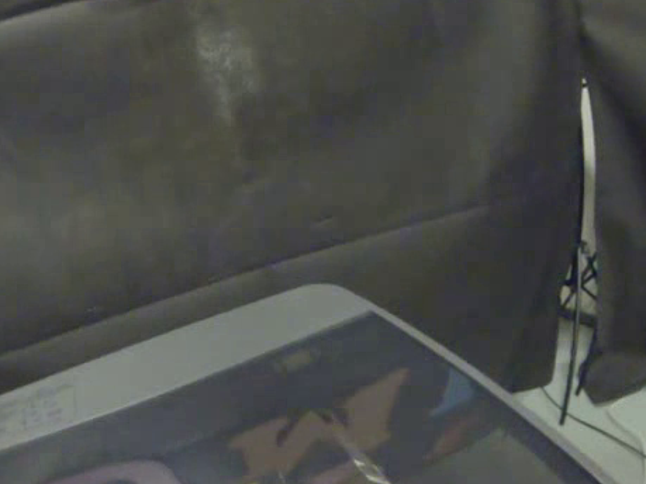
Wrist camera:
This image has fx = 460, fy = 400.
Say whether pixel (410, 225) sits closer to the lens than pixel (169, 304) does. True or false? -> false
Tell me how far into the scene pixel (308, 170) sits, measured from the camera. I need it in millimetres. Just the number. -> 371
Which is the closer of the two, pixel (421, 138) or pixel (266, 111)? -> pixel (266, 111)
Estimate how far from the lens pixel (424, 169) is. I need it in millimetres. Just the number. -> 423
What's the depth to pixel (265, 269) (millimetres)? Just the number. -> 379
